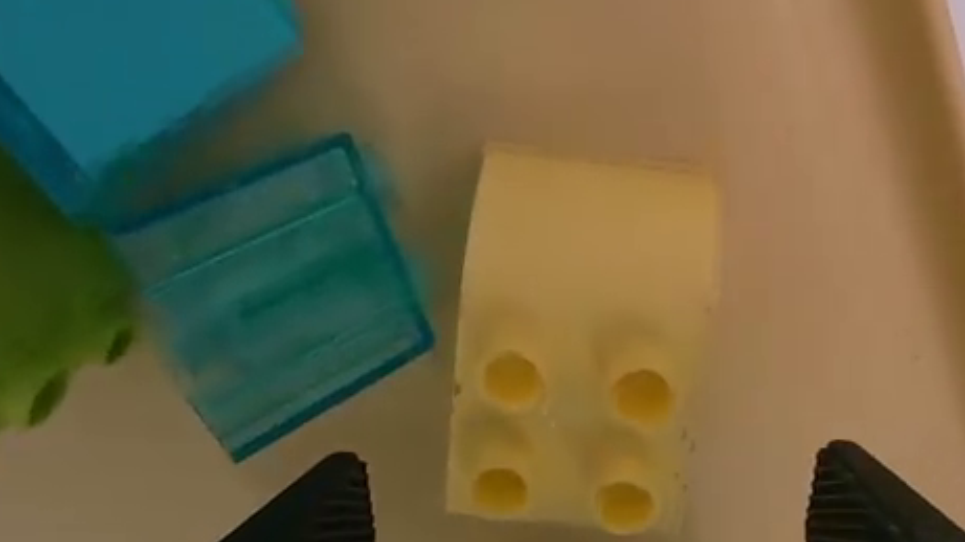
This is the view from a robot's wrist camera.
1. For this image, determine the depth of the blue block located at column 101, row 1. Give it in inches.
The camera is 3.5 in from the blue block located at column 101, row 1.
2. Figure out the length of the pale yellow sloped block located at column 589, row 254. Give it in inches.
Looks like 1.9 in.
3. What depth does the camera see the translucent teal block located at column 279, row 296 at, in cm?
10.6 cm, roughly.
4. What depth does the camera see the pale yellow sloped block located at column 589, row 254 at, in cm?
Looks like 10.4 cm.
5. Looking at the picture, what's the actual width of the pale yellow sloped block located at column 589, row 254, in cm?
I'd say 3.2 cm.
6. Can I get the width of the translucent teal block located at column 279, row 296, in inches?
Roughly 1.3 in.
